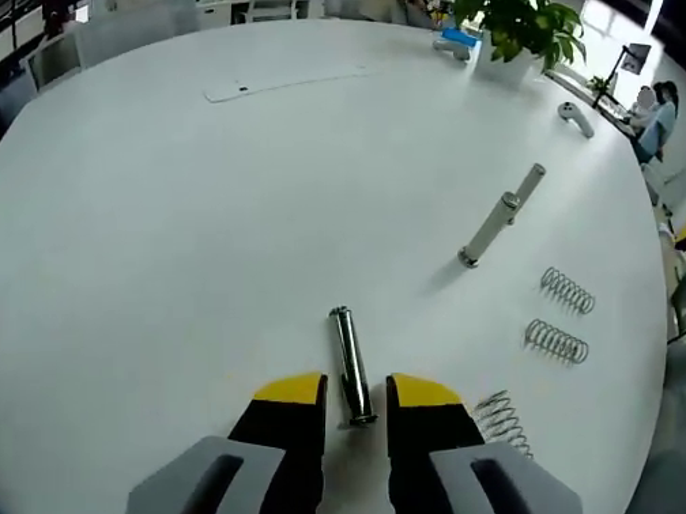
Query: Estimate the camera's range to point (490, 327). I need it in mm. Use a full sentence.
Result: Measured from the camera, point (490, 327) is 157 millimetres away.
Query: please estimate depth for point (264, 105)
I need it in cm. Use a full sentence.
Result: The estimated depth of point (264, 105) from the camera is 28.1 centimetres.
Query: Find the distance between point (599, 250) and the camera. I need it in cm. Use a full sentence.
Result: Measured from the camera, point (599, 250) is 22.1 centimetres away.
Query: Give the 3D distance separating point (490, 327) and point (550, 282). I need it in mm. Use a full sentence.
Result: Point (550, 282) lies at a distance from point (490, 327) of about 81 millimetres.
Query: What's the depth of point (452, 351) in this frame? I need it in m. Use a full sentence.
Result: The camera is separated from point (452, 351) by 0.146 metres.
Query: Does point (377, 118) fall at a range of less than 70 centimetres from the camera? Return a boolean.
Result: True
